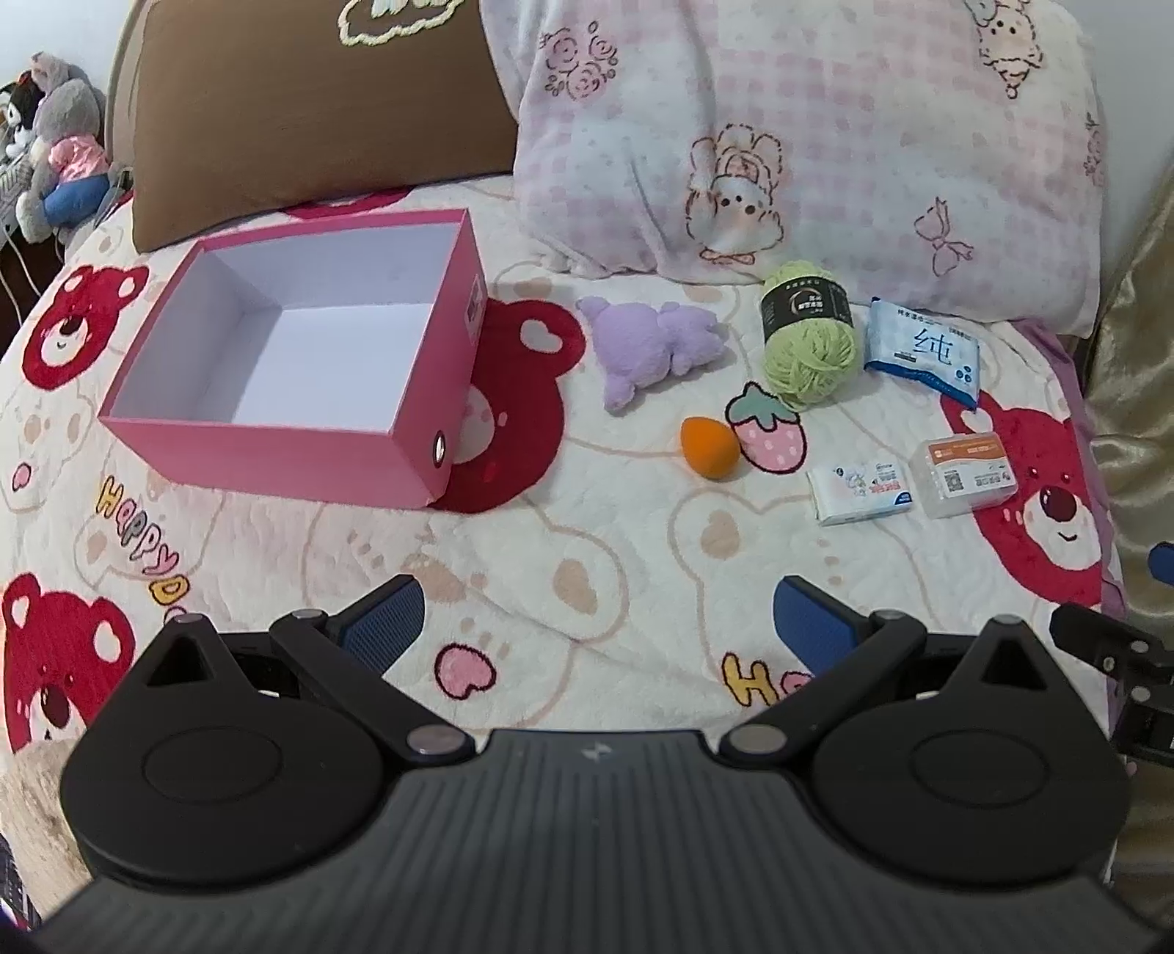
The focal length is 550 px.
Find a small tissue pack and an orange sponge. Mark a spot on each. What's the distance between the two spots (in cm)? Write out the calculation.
Small tissue pack: pixel (863, 496), depth ≈ 37.0 cm
Orange sponge: pixel (709, 448), depth ≈ 38.2 cm
Gap in the image plane ≈ 12.3 cm
Depth gap = 38.2 − 37.0 = 1.2 cm
Straight-line distance = √(gap in the image plane² + depth gap²) = √(12.3² + 1.2²) = 12.4 cm
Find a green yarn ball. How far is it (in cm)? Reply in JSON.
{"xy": [811, 353], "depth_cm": 38.2}
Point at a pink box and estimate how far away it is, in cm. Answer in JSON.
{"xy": [309, 441], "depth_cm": 30.0}
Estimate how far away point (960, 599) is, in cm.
34.0
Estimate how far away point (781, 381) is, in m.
0.411
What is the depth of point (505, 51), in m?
0.408
